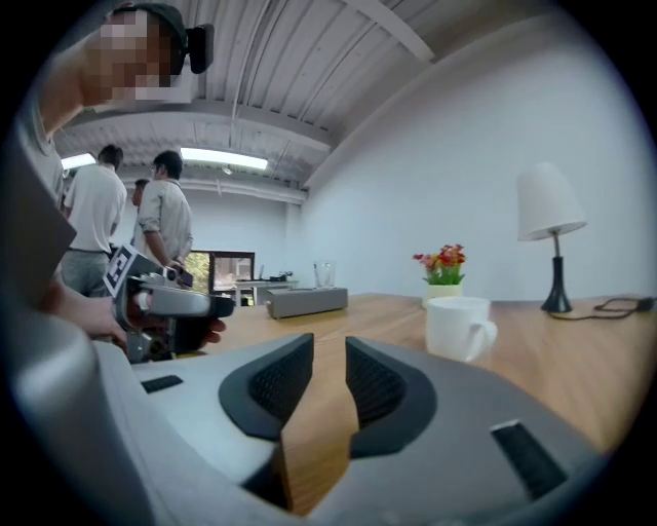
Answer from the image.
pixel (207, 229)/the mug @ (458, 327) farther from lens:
pixel (207, 229)
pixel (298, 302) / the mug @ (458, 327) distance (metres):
0.37
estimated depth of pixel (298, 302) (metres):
0.42
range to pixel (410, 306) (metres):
0.48
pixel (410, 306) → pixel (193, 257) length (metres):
3.76
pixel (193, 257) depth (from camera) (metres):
2.61
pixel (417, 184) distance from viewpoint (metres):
1.11
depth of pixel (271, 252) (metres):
3.42
